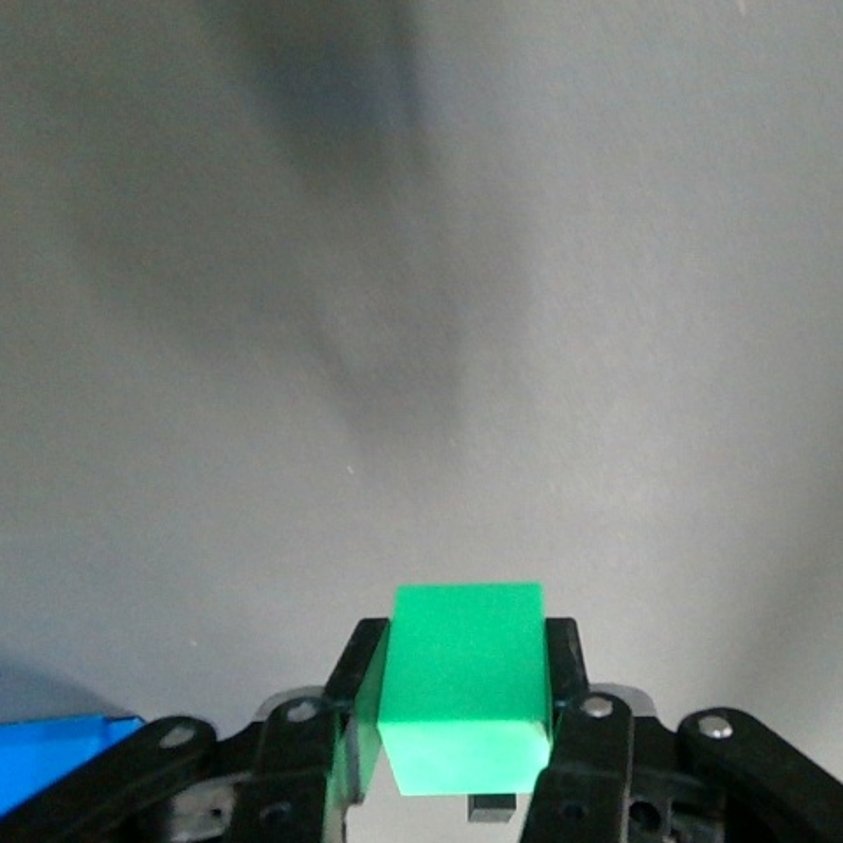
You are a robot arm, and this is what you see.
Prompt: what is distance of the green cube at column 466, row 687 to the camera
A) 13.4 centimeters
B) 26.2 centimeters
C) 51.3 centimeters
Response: A

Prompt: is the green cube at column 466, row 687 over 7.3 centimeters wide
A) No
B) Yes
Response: A

